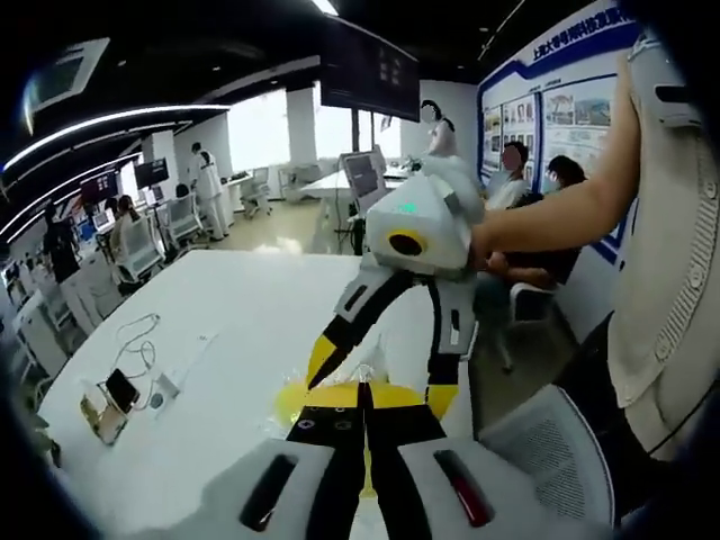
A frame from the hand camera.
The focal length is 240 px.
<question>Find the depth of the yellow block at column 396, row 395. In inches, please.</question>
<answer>Maybe 3.6 inches.</answer>
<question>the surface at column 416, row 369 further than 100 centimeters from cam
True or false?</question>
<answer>False</answer>
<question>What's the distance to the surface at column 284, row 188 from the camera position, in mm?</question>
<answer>It's about 4583 millimeters away.</answer>
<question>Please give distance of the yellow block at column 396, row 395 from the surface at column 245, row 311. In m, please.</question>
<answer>It comes to 0.596 meters.</answer>
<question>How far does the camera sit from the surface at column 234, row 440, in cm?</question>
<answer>The surface at column 234, row 440 sits about 27.4 centimeters away.</answer>
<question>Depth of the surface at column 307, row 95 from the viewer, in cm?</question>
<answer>About 387.9 centimeters from the camera.</answer>
